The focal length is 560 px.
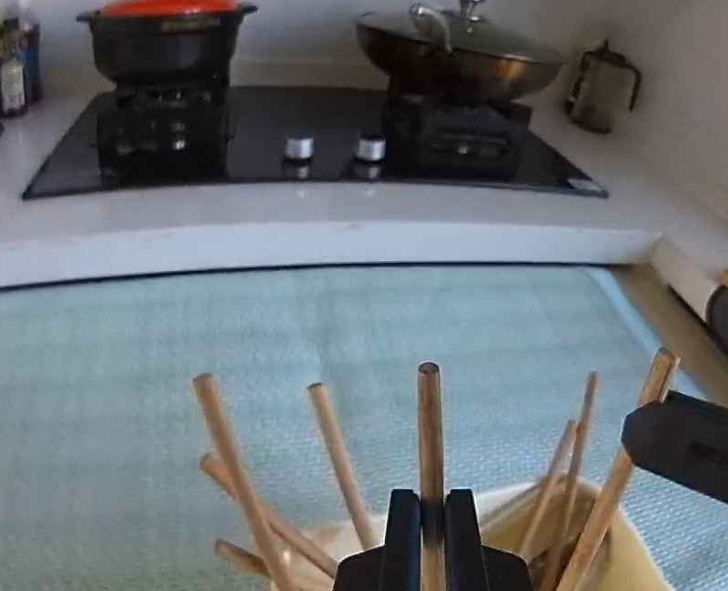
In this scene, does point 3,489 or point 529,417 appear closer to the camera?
point 3,489

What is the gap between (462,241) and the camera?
602 mm

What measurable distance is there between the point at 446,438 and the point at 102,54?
637mm

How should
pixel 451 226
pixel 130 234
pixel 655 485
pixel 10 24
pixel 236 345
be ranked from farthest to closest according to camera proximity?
pixel 10 24 → pixel 451 226 → pixel 130 234 → pixel 236 345 → pixel 655 485

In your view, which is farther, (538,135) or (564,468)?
(538,135)

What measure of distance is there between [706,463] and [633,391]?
0.418m

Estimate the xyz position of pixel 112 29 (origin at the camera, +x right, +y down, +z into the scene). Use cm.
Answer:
(-32.4, -34.3, 60.7)

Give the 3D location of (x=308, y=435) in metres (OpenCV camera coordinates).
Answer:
(-0.042, 0.103, 0.405)

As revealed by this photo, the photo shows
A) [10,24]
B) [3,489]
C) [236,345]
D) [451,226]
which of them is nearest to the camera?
[3,489]

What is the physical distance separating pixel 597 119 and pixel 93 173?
0.930 m

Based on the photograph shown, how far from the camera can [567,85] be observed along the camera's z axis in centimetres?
109.5

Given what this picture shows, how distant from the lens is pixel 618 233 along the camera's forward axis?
25.38 inches

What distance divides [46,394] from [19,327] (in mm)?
102

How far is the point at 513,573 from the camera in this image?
8.7 centimetres

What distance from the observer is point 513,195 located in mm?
680

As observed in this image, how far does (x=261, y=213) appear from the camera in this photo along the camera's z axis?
1.833 ft

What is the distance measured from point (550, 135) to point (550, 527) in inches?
33.43

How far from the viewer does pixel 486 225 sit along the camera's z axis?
1.966ft

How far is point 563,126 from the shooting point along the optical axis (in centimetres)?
102.2

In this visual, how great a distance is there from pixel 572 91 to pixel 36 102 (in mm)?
1050

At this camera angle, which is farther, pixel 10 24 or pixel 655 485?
pixel 10 24

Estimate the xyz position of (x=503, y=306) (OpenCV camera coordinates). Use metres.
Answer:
(0.143, 0.011, 0.568)

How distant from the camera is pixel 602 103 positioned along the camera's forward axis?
40.35 inches
